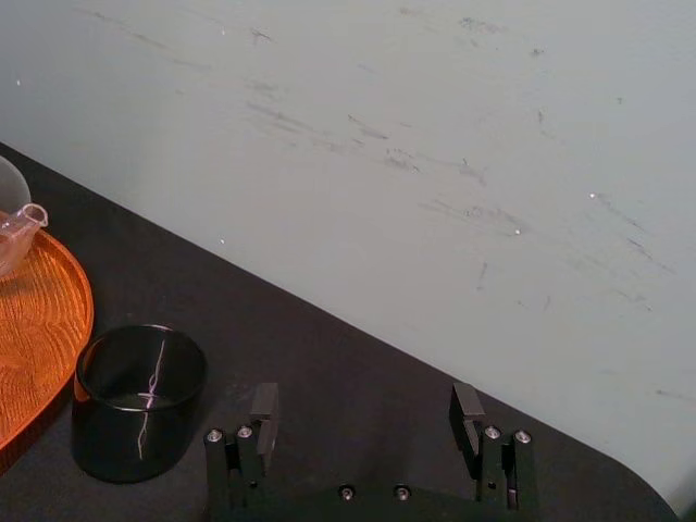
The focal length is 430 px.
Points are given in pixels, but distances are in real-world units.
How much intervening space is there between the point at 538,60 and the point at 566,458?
1.104 ft

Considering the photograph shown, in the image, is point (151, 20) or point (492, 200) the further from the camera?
point (151, 20)

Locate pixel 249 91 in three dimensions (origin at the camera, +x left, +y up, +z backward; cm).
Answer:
(9.4, 16.4, -39.8)

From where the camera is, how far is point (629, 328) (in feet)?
1.227

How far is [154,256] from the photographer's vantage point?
42.2cm

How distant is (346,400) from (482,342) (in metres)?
0.154

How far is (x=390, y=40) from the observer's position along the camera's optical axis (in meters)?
0.349

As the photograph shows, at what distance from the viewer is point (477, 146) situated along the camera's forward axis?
0.358 metres

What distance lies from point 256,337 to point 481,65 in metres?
0.289

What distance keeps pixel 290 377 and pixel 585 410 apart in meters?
0.287

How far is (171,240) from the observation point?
1.495 ft

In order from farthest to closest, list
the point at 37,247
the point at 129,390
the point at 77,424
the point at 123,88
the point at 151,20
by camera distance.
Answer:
the point at 123,88 > the point at 151,20 > the point at 37,247 > the point at 129,390 > the point at 77,424

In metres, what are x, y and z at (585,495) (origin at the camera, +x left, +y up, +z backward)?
(-0.193, -0.187, -0.348)

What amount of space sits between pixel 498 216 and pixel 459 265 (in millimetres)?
57

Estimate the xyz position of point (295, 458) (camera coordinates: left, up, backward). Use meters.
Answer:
(0.036, -0.125, -0.280)

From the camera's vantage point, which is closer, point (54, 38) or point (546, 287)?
point (546, 287)

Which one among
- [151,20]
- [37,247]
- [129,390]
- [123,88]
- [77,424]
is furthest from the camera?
[123,88]

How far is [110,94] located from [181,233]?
0.161 metres

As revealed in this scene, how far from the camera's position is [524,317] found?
39.7 cm

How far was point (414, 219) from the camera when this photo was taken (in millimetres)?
394

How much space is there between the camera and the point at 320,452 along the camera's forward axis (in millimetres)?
291

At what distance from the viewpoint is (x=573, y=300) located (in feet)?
1.245

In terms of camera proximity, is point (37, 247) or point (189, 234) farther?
point (189, 234)
